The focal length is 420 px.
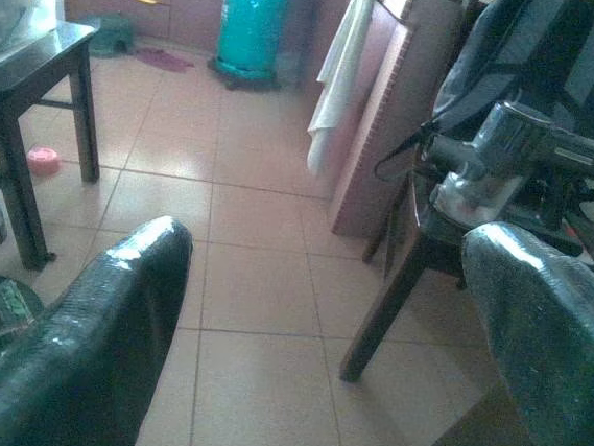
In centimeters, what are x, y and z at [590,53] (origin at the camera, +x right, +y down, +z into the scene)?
(50.6, -29.2, 71.7)

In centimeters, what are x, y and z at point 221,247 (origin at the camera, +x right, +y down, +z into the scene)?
(-18.7, 5.9, 105.9)

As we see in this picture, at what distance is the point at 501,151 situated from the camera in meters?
0.612

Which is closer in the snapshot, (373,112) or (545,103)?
(545,103)

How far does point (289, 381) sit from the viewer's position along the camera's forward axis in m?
0.846

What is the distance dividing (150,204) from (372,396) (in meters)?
0.719

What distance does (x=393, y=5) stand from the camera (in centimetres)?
94.9

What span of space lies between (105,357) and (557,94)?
88.3cm

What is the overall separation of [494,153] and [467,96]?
0.189 metres

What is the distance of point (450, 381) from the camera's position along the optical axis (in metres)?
0.922

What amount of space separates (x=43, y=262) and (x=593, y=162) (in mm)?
1034

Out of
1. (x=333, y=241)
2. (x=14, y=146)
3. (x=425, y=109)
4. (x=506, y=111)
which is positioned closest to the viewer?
(x=506, y=111)

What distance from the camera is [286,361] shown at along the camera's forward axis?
87.4cm

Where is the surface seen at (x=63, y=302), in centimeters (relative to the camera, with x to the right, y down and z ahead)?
(-3.5, 1.2, 6.4)

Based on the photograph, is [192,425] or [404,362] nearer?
[192,425]

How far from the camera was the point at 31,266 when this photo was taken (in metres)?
0.887

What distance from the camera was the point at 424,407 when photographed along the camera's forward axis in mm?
867

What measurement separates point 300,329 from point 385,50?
679 millimetres

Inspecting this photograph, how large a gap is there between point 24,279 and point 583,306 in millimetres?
1017

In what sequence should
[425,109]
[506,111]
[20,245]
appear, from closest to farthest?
[506,111] → [20,245] → [425,109]

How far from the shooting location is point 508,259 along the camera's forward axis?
0.265 feet

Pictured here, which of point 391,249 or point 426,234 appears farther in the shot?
point 391,249

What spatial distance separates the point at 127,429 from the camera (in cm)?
7.1
